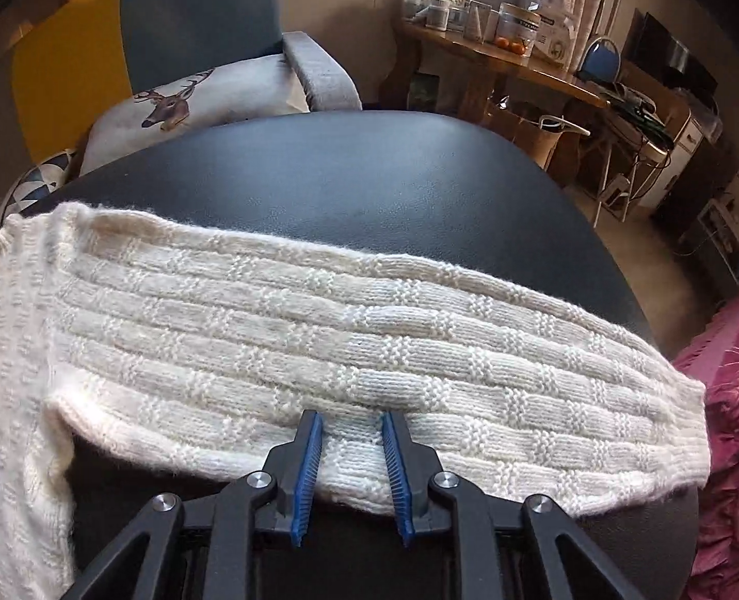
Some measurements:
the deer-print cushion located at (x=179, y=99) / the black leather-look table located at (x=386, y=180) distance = 53.3 cm
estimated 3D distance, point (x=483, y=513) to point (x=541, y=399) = 8.2 cm
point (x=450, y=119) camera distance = 29.5 cm
